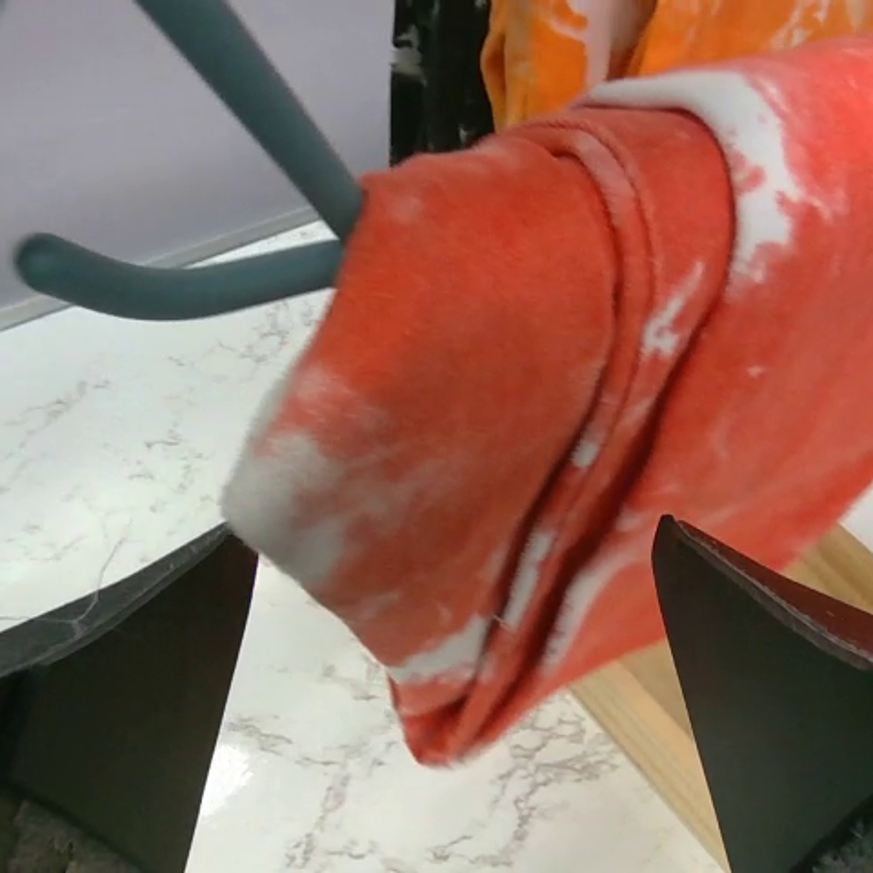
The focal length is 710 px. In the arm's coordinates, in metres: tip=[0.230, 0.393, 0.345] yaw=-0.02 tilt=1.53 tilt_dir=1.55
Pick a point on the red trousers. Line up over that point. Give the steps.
Red trousers: at (612, 311)
Where the gripper would land: (451, 537)
Offset right in the picture ≈ 0.017 m
Offset up in the picture ≈ 0.010 m
Picture right, in the arm's axes = (cos(yaw), sin(yaw)) = (cos(-0.02), sin(-0.02)) = (1.000, -0.020)
Picture up, in the arm's axes = (-sin(yaw), cos(yaw)) = (0.020, 1.000)
Move = offset right × picture right + offset up × picture up = 0.017 × (1.000, -0.020) + 0.010 × (0.020, 1.000) = (0.017, 0.010) m
Goal = tip + move = (0.230, 0.393) + (0.017, 0.010) = (0.247, 0.403) m
Length of the move = √(0.017² + 0.010²) = 0.01972 m
Lined up before moving (within 0.02 m)? 0.01972 < 0.02, so yes
